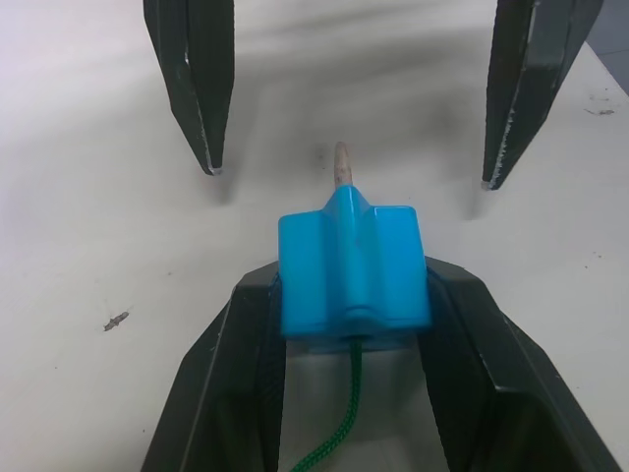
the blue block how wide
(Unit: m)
0.030
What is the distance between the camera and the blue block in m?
0.074
